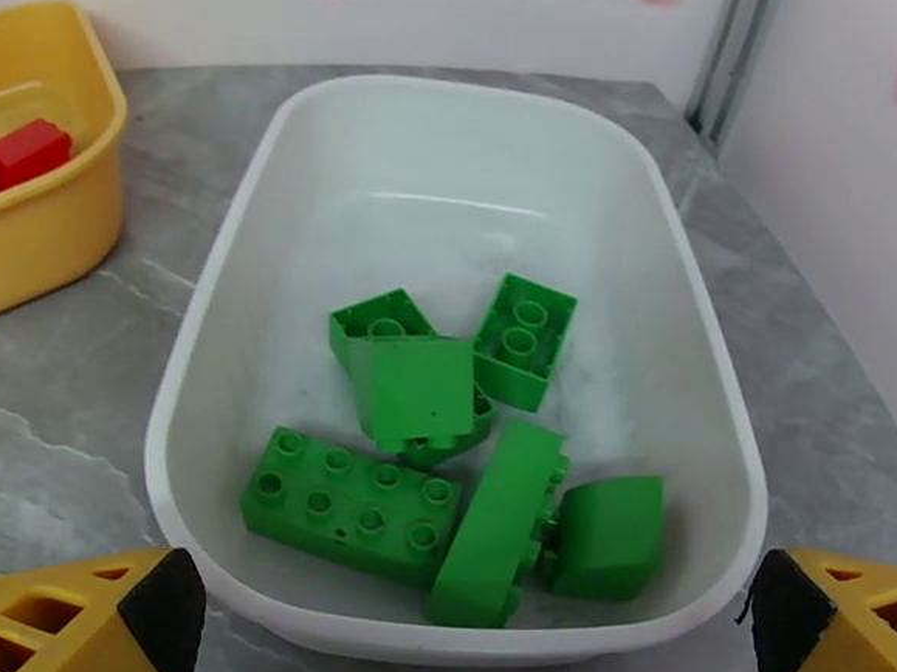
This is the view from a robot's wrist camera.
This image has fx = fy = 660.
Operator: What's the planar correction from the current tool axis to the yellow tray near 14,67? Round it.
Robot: Left 31cm, up 5cm
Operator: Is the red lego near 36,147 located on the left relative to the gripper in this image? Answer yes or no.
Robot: Yes
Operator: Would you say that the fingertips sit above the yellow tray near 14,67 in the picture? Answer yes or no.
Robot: No
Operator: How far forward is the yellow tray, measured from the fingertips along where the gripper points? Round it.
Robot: 31cm
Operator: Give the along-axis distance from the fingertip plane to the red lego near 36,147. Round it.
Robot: 21cm
